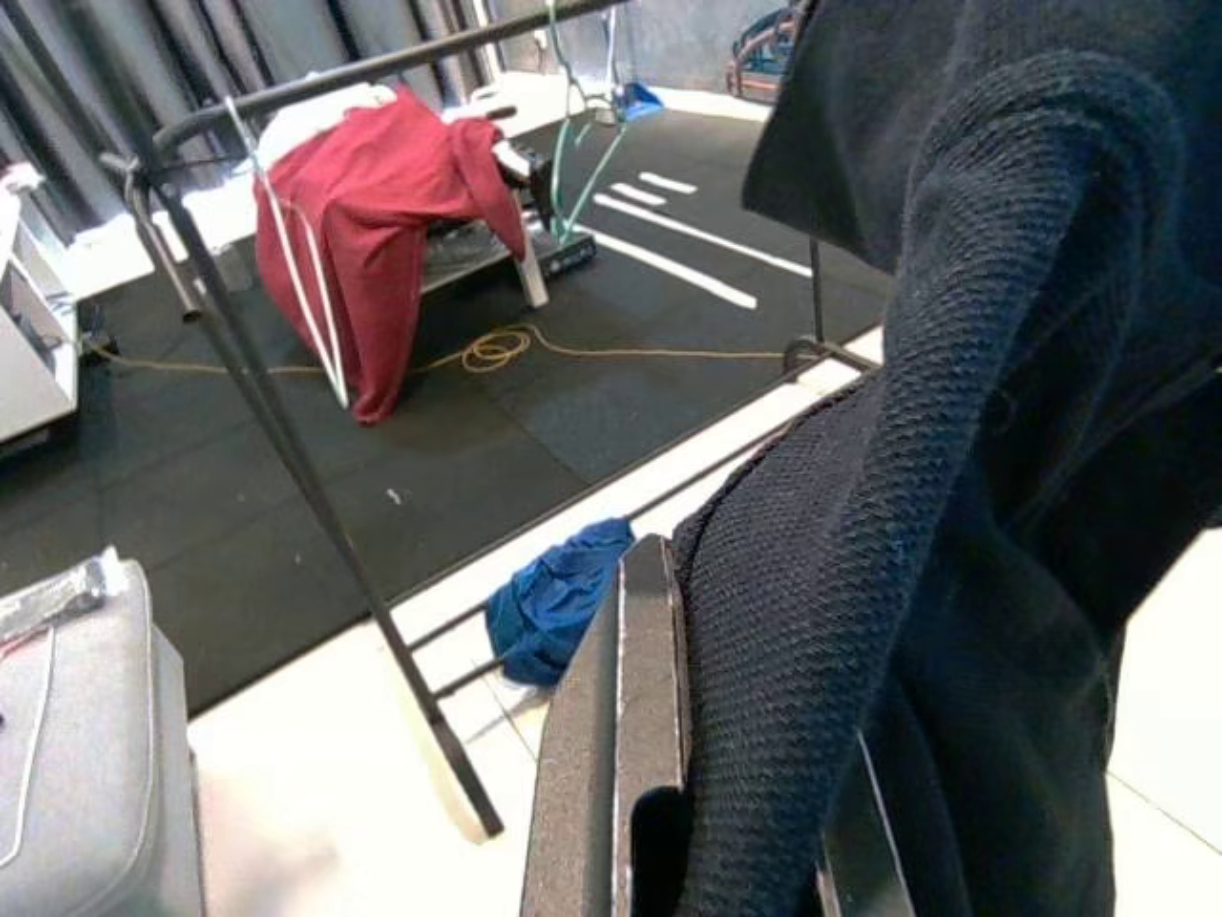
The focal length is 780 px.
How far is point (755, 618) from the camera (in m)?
0.068
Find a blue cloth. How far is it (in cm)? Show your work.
Position in the image: (556, 608)
Edges: (504, 675), (586, 526)
Size in the image = sqrt((586 - 504)^2 + (675 - 526)^2) = 170 px
True size ≈ 25.2 cm
Depth = focal length * true size / size in the image = 780 * 25.2 / 170 = 115.6 cm
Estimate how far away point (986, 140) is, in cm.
6.7
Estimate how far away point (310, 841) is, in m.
1.035
